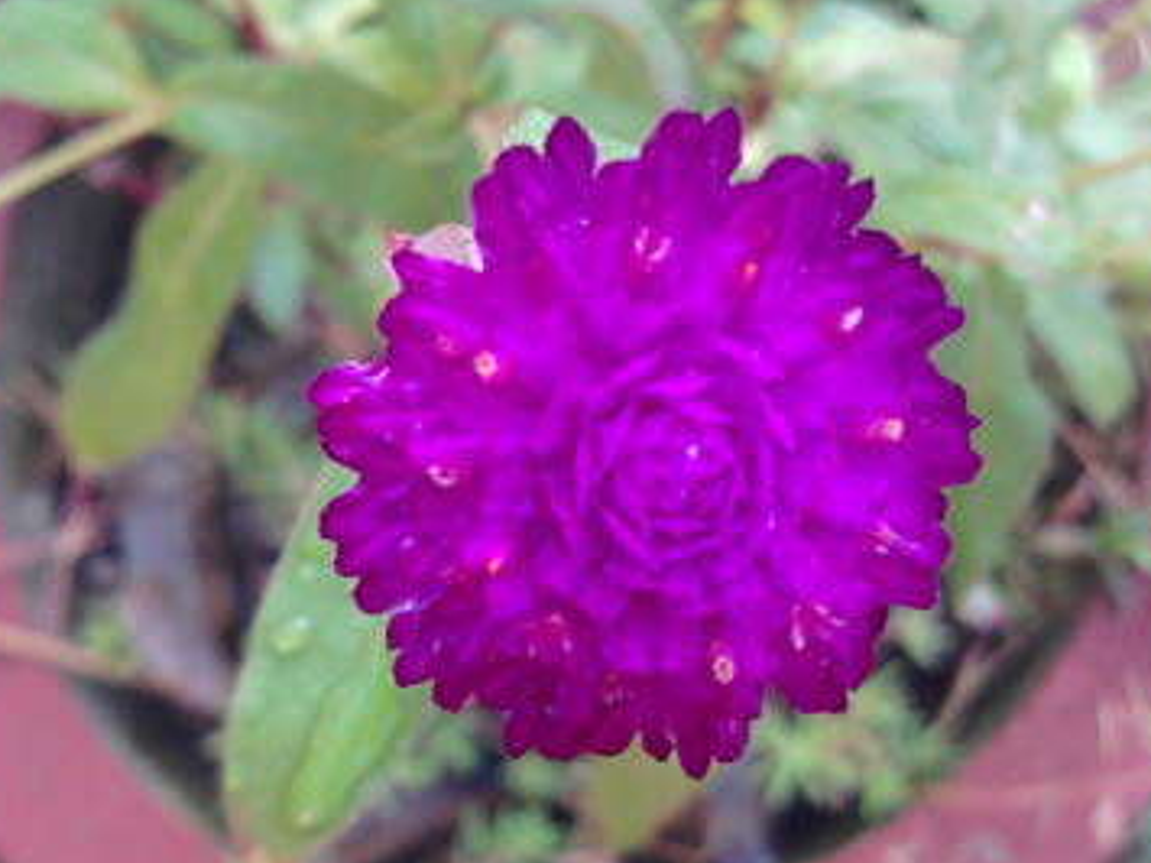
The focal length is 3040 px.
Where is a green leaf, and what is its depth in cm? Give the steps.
Location: (309, 705)
Opposite edges: (290, 861), (338, 468)
Apparent size = √((338 - 290)² + (861 - 468)²) = 396 px
Real size ≈ 3.0 cm
Depth = focal length · real size / apparent size = 3040 · 3.0 / 396 = 23.0 cm
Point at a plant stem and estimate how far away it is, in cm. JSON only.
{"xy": [8, 186], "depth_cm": 29.4}
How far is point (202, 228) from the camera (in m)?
0.300
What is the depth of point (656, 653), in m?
0.205
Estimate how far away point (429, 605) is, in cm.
20.7
